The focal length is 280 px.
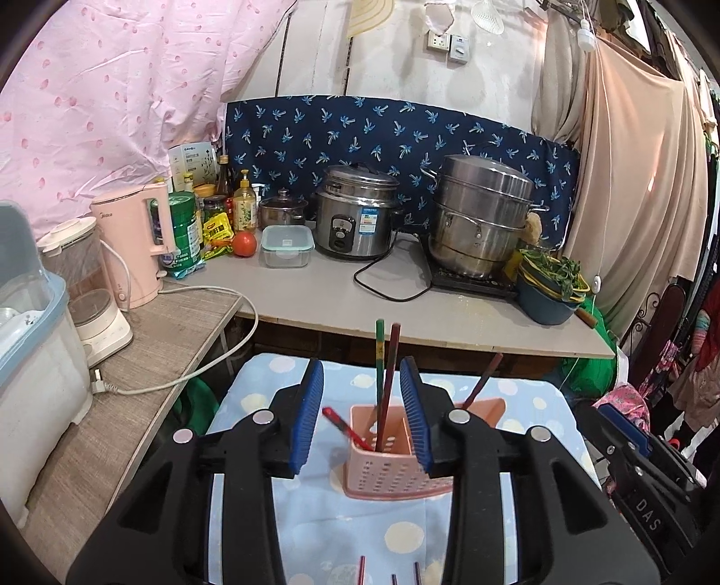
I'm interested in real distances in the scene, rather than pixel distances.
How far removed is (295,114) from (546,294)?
3.330 feet

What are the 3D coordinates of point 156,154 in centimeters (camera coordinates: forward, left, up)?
(60.2, 63.4, 42.7)

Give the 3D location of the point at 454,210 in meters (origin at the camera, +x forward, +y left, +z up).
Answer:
(0.674, -0.244, 0.213)

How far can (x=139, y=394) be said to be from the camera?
291 mm

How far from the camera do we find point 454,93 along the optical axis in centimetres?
85.5

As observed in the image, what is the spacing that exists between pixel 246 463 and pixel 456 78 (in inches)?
49.25

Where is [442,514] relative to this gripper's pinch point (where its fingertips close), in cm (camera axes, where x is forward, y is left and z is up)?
(14.2, -11.0, -26.5)

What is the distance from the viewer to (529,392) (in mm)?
478

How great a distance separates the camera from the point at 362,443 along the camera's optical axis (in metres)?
0.24

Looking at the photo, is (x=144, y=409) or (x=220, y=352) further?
(x=220, y=352)

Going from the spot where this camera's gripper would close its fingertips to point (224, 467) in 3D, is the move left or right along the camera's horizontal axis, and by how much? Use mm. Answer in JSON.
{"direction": "left", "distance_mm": 37}

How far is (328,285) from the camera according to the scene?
69.3 cm

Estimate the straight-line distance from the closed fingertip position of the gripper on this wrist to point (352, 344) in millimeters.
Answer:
531

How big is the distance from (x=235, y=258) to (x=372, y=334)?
1.571 ft

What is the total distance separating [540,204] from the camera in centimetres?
87.7

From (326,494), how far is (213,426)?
0.674ft

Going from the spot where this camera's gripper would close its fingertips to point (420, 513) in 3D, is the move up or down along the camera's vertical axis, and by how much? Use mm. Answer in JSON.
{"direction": "down", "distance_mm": 260}

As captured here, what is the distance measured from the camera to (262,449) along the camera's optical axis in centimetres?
6.4

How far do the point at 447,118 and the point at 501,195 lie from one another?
444 mm

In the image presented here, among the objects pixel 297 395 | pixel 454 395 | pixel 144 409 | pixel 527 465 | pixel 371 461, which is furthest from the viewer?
pixel 454 395

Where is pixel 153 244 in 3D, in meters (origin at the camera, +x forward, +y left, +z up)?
(0.471, 0.451, 0.104)

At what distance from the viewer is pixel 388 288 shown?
71.6 cm

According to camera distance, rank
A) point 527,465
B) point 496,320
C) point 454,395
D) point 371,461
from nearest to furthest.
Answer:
point 527,465 → point 371,461 → point 454,395 → point 496,320

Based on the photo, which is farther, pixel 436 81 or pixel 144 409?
pixel 436 81

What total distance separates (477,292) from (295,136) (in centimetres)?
84.1

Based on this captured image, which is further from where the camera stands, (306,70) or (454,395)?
(306,70)

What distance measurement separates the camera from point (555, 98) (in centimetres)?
71.2
